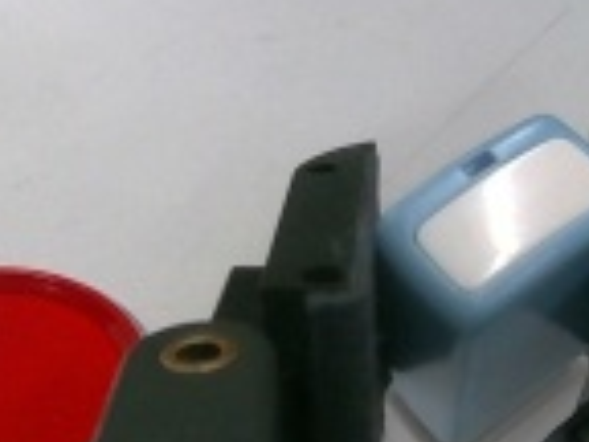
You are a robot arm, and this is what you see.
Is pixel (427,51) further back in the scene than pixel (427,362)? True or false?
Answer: true
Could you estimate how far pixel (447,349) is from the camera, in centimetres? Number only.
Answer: 8.9
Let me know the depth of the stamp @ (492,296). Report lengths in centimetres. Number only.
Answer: 8.5
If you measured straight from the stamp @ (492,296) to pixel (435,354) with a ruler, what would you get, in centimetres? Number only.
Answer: 1.0
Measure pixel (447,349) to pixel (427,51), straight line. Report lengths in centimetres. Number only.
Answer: 32.0
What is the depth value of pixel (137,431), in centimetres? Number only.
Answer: 6.5
